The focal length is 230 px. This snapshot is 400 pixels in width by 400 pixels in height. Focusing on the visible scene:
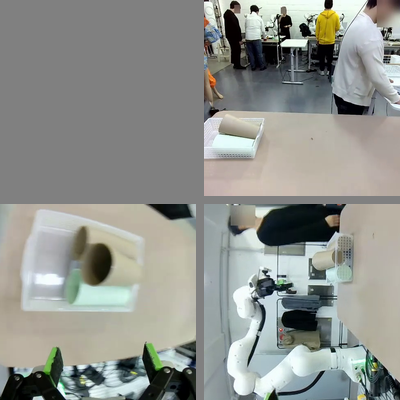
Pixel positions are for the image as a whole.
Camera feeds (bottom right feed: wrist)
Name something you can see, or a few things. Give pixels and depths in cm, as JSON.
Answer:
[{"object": "basket", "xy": [347, 247], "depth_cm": 91.0}]

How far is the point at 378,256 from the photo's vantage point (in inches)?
24.16

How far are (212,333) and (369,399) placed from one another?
10.002 feet

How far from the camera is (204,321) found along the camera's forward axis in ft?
10.456

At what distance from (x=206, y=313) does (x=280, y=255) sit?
5.394 ft

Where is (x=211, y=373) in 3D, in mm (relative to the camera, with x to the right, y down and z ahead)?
(-1441, 1064, 3288)

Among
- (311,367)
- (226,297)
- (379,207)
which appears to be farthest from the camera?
(226,297)

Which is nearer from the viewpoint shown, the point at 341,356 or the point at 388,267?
the point at 388,267

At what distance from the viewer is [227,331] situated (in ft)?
13.213

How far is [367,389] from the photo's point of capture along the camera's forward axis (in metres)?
0.984

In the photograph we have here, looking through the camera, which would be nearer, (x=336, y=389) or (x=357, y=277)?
(x=357, y=277)

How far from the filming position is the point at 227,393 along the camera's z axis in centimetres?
392.6

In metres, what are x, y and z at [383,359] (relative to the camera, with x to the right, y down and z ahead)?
(0.210, 0.147, 0.556)

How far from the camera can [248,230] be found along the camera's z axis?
4.070 m

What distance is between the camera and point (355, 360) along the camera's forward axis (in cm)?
106.2

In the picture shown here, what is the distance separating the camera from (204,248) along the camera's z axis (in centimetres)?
311.7

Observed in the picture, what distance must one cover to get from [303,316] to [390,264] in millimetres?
3682

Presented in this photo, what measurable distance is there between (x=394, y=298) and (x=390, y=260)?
0.098 meters
